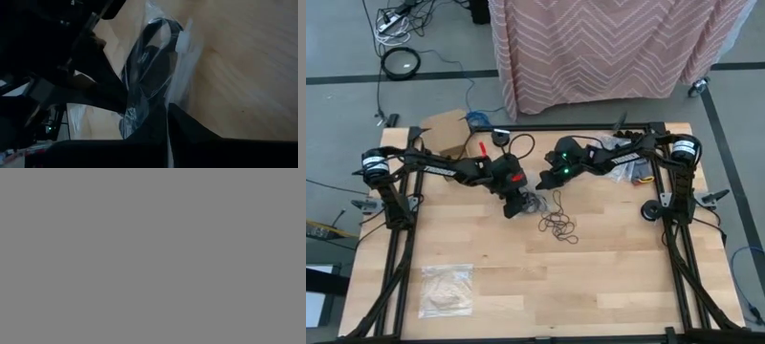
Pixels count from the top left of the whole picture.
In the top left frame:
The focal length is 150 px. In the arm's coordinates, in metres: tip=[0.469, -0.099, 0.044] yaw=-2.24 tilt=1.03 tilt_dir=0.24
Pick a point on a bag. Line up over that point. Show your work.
Bag: at (153, 61)
Going straight down, the gripper lands at: (196, 110)
Offset right in the image ≈ -0.035 m
Offset up in the image ≈ 0.050 m
Image right, in the arm's axes = (cos(yaw), sin(yaw)) = (cos(-2.24), sin(-2.24)) = (-0.620, -0.784)
Image up, in the arm's axes = (-sin(yaw), cos(yaw)) = (0.784, -0.620)
Move = offset right × image right + offset up × image up = -0.035 × (-0.620, -0.784) + 0.050 × (0.784, -0.620) = (0.061, -0.004) m
New position = tip + move = (0.469, -0.099) + (0.061, -0.004) = (0.530, -0.103) m
Length of the move = √(0.061² + (-0.004)²) = 0.061 m
Lined up to begin with (within 0.02 m)? 0.061 ≥ 0.02, so no
